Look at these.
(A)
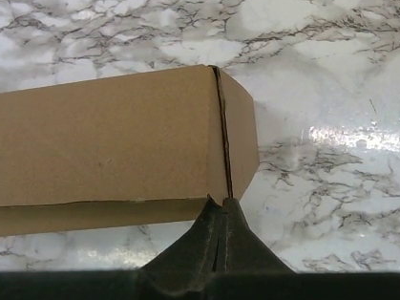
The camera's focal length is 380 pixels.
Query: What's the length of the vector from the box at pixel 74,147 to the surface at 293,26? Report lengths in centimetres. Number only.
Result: 24.9
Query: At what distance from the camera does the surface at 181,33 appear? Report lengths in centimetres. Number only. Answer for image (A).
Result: 35.3
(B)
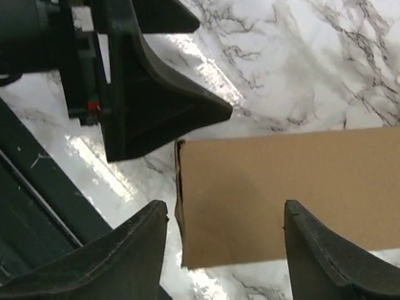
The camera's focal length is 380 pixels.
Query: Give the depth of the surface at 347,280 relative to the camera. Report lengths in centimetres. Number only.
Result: 6.8
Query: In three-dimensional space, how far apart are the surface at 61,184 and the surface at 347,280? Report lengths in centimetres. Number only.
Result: 34.2
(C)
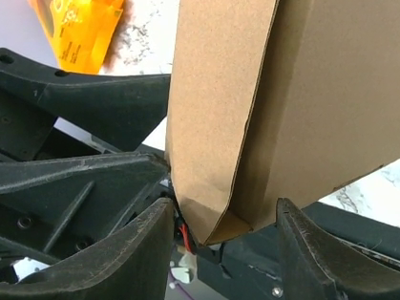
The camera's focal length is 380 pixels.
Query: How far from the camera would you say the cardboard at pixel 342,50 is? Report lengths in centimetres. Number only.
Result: 13.2
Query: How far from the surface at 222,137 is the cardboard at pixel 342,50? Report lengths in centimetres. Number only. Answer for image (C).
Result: 5.4
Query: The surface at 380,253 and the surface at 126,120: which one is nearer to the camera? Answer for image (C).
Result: surface at 126,120
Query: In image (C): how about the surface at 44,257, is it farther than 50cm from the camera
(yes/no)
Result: no
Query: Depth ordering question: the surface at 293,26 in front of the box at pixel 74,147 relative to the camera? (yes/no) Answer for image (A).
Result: no
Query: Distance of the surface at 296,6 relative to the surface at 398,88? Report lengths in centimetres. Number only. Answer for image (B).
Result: 13.2
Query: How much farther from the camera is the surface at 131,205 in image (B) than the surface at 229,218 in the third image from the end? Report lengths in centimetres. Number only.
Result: 24.9
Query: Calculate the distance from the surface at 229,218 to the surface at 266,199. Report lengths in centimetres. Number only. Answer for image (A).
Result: 21.3
